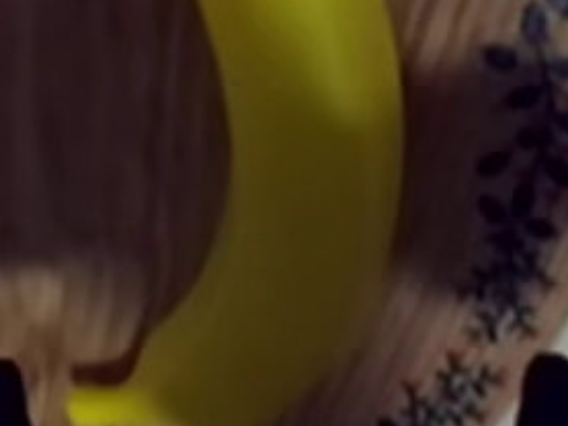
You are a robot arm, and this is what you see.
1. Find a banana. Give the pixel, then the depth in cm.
(284, 134), 13.0 cm
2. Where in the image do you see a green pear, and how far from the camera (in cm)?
No green pear visible.
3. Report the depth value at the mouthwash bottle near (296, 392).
Not found.
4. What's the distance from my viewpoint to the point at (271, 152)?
13.2 cm.
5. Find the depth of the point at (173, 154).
16.6 cm.
